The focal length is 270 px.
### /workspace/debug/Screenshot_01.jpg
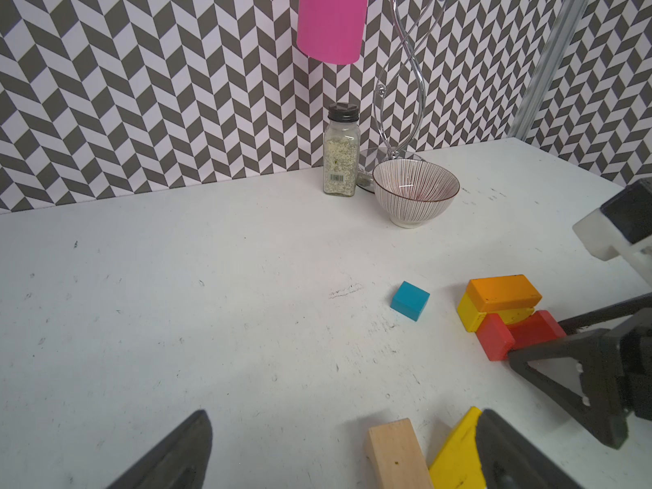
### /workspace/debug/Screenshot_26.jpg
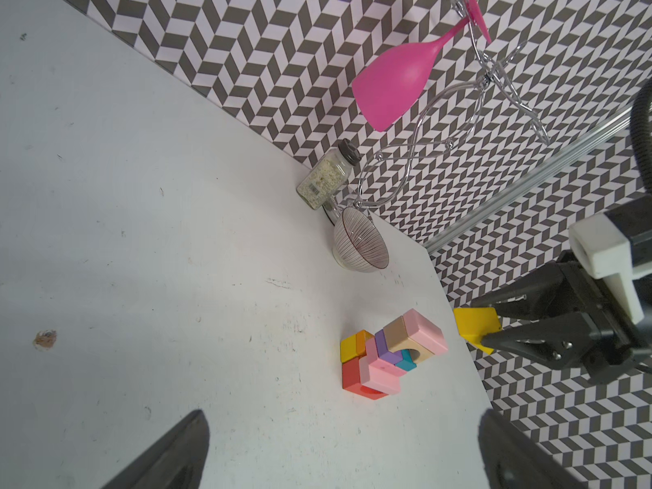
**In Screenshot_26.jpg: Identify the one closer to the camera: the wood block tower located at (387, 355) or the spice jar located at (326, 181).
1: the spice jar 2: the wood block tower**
2

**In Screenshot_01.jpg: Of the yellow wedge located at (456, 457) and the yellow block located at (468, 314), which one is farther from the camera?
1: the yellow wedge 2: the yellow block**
2

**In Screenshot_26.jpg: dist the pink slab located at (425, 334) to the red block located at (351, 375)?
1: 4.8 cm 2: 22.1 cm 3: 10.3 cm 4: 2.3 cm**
3

